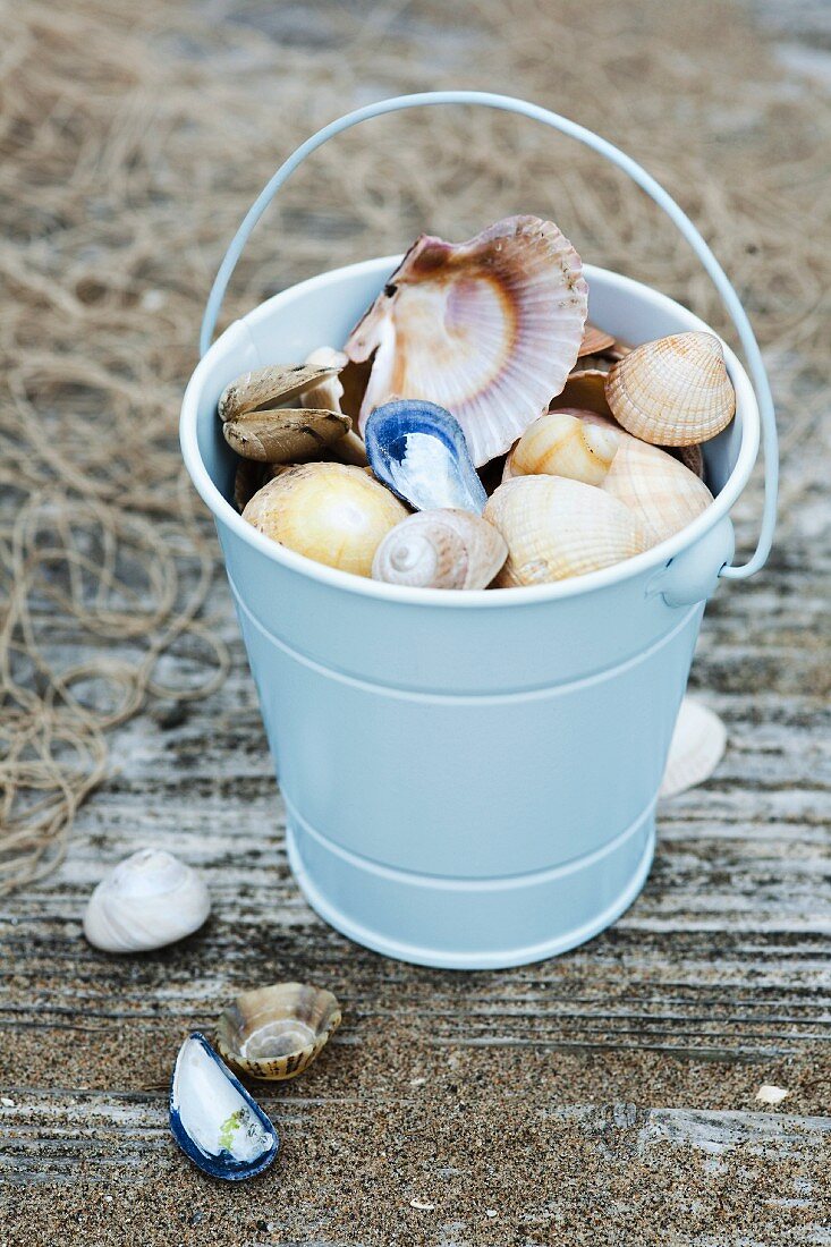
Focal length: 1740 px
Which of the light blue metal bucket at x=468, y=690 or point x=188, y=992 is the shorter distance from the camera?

The light blue metal bucket at x=468, y=690

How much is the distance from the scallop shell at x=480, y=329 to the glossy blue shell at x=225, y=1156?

21.0 centimeters

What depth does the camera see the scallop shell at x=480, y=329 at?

43.9 centimeters

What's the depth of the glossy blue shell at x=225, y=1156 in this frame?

40.9 centimeters

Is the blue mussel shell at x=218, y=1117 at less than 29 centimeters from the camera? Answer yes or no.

No

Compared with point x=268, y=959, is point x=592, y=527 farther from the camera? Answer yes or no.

No

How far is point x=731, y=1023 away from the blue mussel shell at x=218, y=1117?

13.4 centimeters

